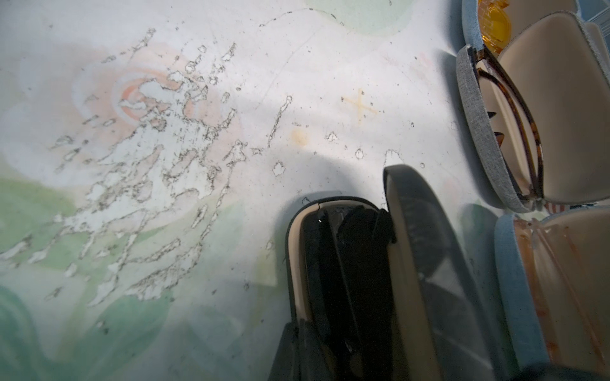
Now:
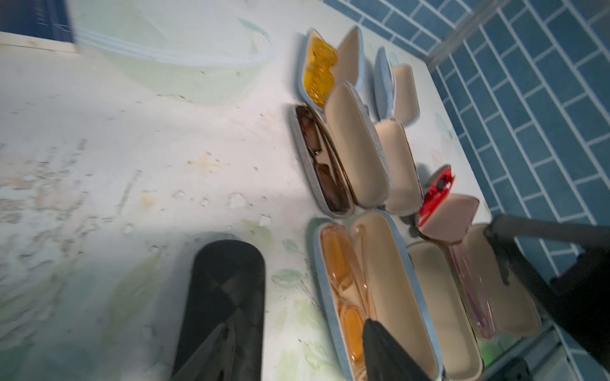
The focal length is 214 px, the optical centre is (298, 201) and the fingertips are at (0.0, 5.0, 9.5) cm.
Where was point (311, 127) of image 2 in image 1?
[484, 81]
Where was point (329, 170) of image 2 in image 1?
[513, 141]
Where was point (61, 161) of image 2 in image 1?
[210, 65]
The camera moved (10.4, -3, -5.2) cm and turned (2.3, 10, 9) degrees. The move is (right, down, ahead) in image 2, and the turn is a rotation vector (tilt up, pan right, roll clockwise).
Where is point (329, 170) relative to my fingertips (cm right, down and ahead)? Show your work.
Same point in image 1: (513, 141)
Lens distortion: small
Without the rotation = (513, 141) rotated by (-2.3, -10, -9) degrees = (438, 132)
Parallax in x = 438 - 329 = 109 px
Pixels from centre = 438 - 298 = 140 px
Depth = (focal length * move right - pixels from centre * move ahead) / parallax = (214 * 10.4 - 140 * (-5.2)) / 109 = (2225.6 - (-728)) / 109 = 2953.6 / 109 = 27.1 cm
Right of the camera ≈ 4.0 cm
Down from the camera ≈ -3.8 cm
Offset = (right, down, depth) - fingertips = (4.0, -3.8, 27.1) - (0.0, 5.0, 9.5) = (4.0, -8.8, 17.6) cm
Between the fingers? no
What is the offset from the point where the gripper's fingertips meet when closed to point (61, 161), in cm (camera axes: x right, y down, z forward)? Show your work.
Same point in image 1: (210, 65)
Lens distortion: small
Without the rotation = (210, 65) rotated by (-2.3, -10, -9) degrees = (143, 83)
Parallax in x = 143 - 61 = 82 px
Pixels from centre = 143 - 298 = -155 px
Depth = (focal length * move right - pixels from centre * move ahead) / parallax = (214 * 10.4 - (-155) * (-5.2)) / 82 = (2225.6 - 806) / 82 = 1419.6 / 82 = 17.3 cm
Right of the camera = (x - centre x) * depth / focal length = (61 - 298) * 17.3 / 214 = -19.2 cm
Down from the camera = (y - centre y) * depth / focal length = (161 - 201) * 17.3 / 214 = -3.2 cm
Offset = (right, down, depth) - fingertips = (-19.2, -3.2, 17.3) - (0.0, 5.0, 9.5) = (-19.2, -8.2, 7.8) cm
Between the fingers? no
